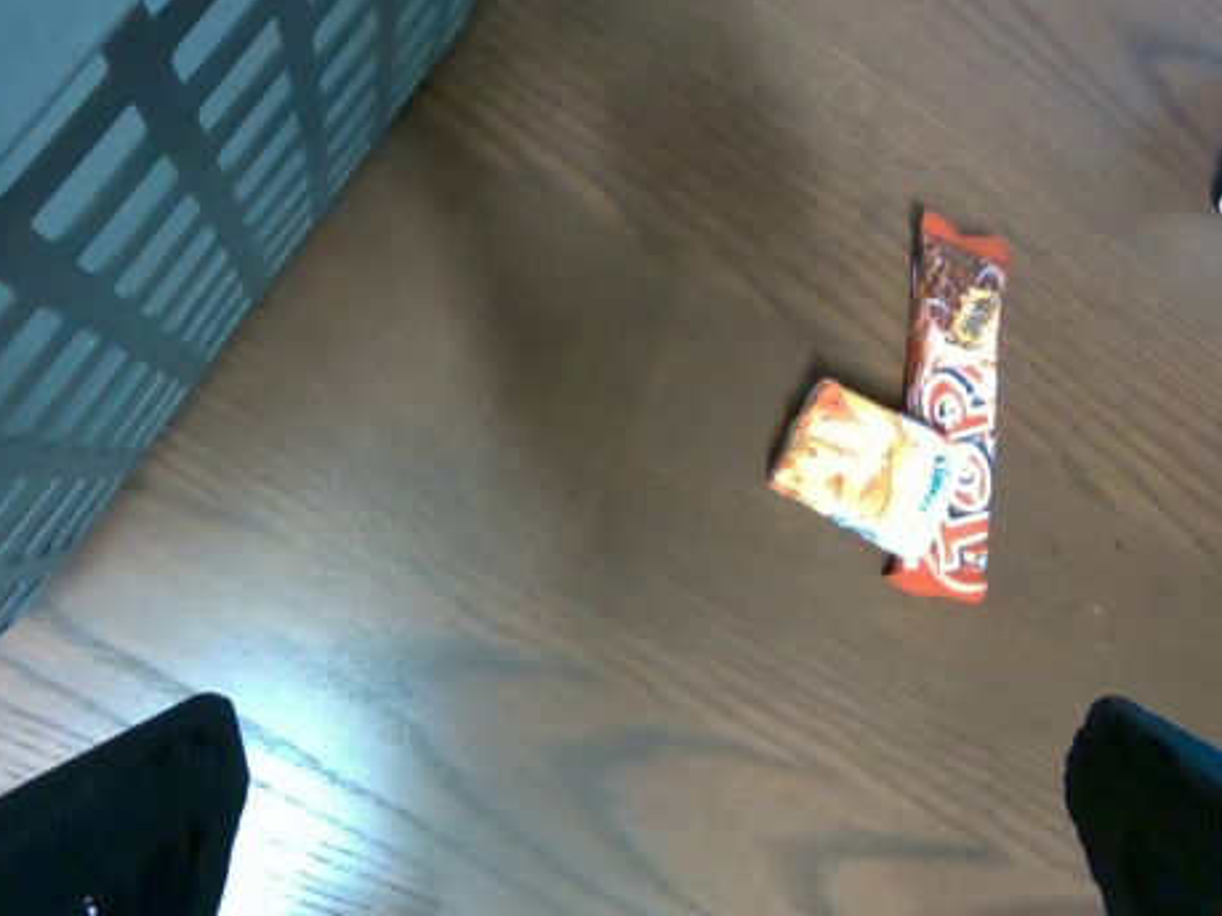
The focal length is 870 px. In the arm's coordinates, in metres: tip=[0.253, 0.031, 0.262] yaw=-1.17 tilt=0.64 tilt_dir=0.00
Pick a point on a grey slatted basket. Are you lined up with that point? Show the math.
Grey slatted basket: at (17, 366)
Going straight down, the gripper lands at: (466, 602)
Offset right in the picture ≈ -0.105 m
Offset up in the picture ≈ 0.057 m
Picture right, in the arm's axes = (cos(yaw), sin(yaw)) = (cos(-1.17), sin(-1.17)) = (0.390, -0.921)
Picture up, in the arm's axes = (-sin(yaw), cos(yaw)) = (0.921, 0.390)
Move = offset right · picture right + offset up · picture up = -0.105 · (0.390, -0.921) + 0.057 · (0.921, 0.390) = (0.012, 0.119) m
Target = tip + move = (0.253, 0.031) + (0.012, 0.119) = (0.265, 0.150) m
Length of the move = √(0.012² + 0.119²) = 0.120 m
Lined up (within 0.02 m)? 0.120 ≥ 0.02, so no
